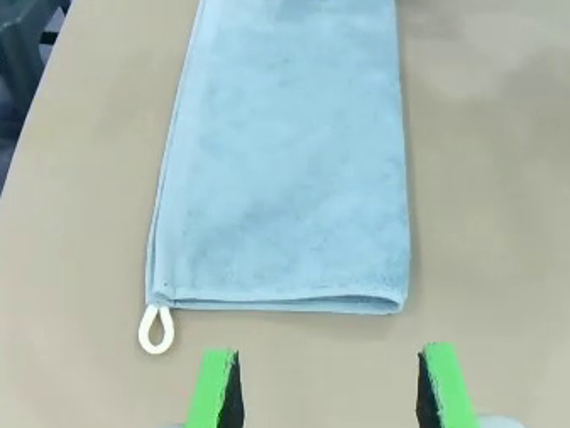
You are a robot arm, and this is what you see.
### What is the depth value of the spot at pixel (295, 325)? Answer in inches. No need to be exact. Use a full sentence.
The camera is separated from the spot at pixel (295, 325) by 15 in.

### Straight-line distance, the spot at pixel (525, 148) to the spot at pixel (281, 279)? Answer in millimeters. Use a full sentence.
Taking depth into account, the spot at pixel (525, 148) and the spot at pixel (281, 279) are 232 mm apart.

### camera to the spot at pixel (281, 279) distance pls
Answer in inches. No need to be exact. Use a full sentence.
From the lens, the spot at pixel (281, 279) is about 16 in away.

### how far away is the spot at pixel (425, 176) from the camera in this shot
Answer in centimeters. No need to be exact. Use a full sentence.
The camera sees the spot at pixel (425, 176) at a depth of 45 cm.

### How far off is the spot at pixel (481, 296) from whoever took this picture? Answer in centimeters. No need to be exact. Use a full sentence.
From where the picture was taken, the spot at pixel (481, 296) is about 40 cm away.

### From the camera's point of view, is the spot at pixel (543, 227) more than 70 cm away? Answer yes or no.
no

